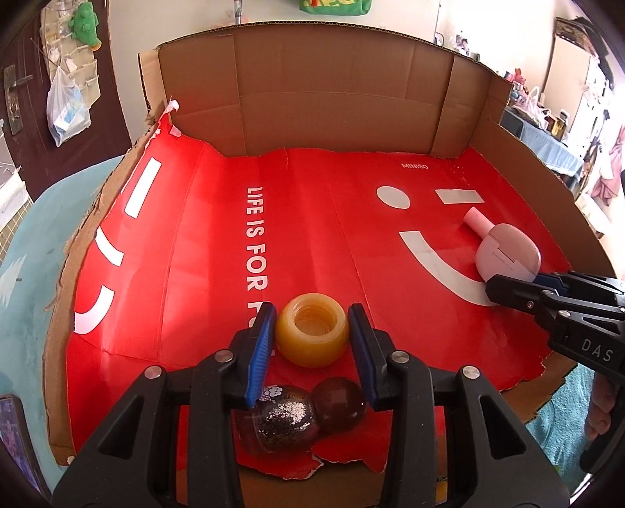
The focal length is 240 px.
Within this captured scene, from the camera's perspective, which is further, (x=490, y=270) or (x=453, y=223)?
(x=453, y=223)

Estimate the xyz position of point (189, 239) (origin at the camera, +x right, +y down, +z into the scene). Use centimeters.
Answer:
(-8.0, -0.9, 14.3)

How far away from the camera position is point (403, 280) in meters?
0.145

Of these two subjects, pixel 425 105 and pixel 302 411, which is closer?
pixel 302 411

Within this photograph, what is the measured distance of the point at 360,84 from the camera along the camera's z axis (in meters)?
0.181

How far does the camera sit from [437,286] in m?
0.144

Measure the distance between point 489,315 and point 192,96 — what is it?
0.971 feet

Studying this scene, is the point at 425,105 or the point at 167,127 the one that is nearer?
the point at 167,127

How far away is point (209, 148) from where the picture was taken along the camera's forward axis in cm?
20.1

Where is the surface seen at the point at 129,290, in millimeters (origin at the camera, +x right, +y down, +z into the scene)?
(-98, 20, 101)

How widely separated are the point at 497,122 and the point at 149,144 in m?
0.355

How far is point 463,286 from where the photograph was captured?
0.145 metres

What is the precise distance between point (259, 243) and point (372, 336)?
99 millimetres

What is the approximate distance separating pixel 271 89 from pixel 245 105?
0.028 metres

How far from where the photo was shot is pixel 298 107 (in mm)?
194

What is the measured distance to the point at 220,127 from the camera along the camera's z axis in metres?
0.194

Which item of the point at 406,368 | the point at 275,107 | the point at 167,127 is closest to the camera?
the point at 406,368

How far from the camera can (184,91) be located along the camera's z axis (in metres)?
0.155

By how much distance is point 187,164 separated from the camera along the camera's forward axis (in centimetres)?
17.2

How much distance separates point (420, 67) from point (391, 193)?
13.7 centimetres

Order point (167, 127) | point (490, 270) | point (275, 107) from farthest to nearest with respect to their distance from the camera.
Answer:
point (275, 107) > point (167, 127) > point (490, 270)

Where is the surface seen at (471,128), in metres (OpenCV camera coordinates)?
(0.201, -0.156, 0.225)

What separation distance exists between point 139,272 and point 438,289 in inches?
7.20
